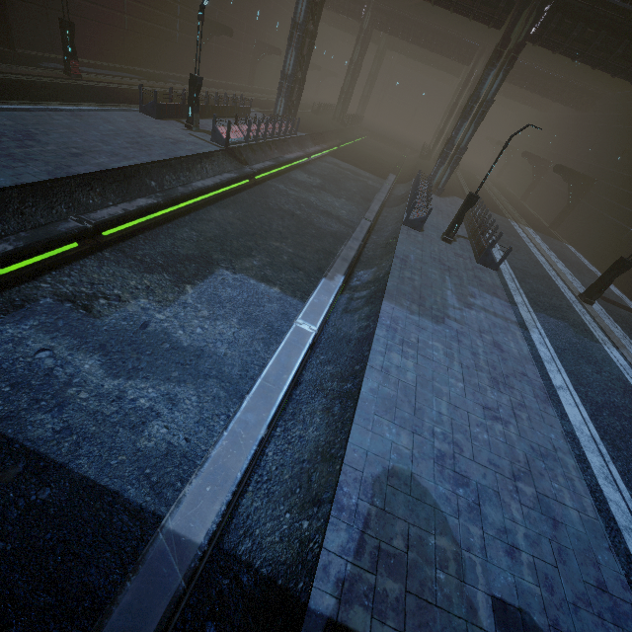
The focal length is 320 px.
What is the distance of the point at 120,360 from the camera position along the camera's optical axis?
6.52 metres

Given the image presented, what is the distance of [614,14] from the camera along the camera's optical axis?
56.7ft

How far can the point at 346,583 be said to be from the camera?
3941mm

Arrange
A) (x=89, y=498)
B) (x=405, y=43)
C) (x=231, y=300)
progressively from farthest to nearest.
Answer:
(x=405, y=43) → (x=231, y=300) → (x=89, y=498)

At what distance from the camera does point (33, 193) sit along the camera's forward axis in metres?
8.54

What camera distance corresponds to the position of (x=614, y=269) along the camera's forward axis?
1479 cm

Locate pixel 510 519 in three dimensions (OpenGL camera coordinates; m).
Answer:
(3.27, -3.44, -5.33)

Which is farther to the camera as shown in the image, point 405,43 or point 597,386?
point 405,43

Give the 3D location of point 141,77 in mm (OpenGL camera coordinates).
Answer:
(-13074, 17888, -23703)

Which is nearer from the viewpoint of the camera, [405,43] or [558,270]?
[558,270]

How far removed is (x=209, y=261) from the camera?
33.6ft

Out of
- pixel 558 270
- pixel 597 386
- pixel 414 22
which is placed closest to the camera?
pixel 597 386

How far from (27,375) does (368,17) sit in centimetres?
4707

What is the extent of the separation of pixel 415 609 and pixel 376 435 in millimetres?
2349

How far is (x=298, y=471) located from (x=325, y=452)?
0.56 meters

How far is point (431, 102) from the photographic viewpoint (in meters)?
68.4

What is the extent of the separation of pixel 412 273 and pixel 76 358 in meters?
10.4

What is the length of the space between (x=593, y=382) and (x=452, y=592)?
9.06 m

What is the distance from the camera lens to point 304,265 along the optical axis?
39.5 ft

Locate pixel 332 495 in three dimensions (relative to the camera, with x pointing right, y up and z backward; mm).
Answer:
(249, -2738, -4828)

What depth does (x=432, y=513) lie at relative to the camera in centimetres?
497

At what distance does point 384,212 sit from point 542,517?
1797 centimetres

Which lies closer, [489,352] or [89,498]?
[89,498]
